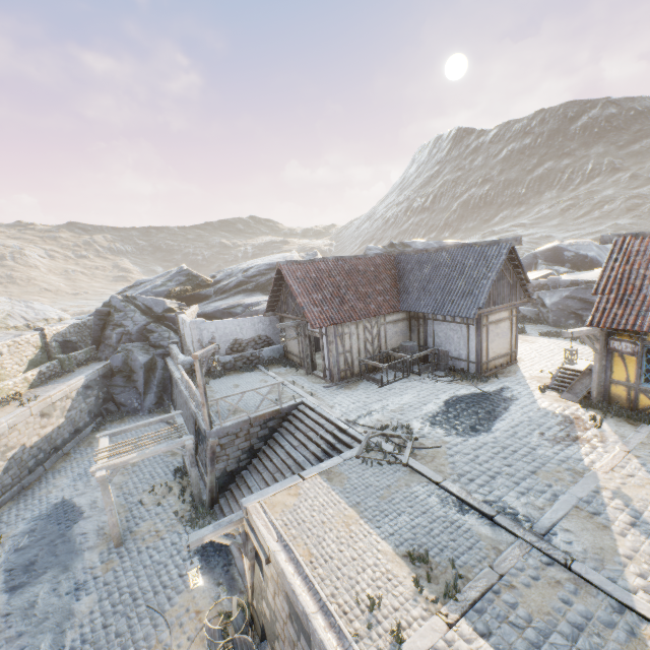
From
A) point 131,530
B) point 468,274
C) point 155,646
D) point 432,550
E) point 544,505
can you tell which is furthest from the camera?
point 468,274

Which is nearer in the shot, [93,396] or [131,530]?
[131,530]

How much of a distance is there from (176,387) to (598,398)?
21.3 m

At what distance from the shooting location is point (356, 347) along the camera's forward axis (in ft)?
53.1

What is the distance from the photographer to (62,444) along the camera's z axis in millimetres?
18094

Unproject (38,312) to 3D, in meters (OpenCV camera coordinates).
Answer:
(-25.73, -1.14, 29.14)

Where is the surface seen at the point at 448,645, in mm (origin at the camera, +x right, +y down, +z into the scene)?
(1869, 4853, 4922)

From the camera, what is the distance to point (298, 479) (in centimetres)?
902

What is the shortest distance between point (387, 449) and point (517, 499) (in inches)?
138

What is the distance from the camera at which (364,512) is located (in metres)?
7.68

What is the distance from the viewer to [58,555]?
11.3 meters

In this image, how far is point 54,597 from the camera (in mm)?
9766

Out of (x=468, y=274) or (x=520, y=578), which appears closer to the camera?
(x=520, y=578)

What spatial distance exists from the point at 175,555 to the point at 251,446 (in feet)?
13.6

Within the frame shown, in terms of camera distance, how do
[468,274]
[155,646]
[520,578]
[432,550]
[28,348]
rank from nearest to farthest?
[520,578] < [432,550] < [155,646] < [468,274] < [28,348]

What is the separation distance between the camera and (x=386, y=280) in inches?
726

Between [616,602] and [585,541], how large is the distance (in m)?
1.19

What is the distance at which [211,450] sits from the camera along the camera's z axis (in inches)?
488

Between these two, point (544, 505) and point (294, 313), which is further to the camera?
point (294, 313)

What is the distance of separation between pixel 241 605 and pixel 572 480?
9160mm

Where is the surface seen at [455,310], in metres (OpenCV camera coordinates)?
(5.82, -0.66, 14.49)

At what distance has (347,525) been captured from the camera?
7.35m

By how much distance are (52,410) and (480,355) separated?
877 inches
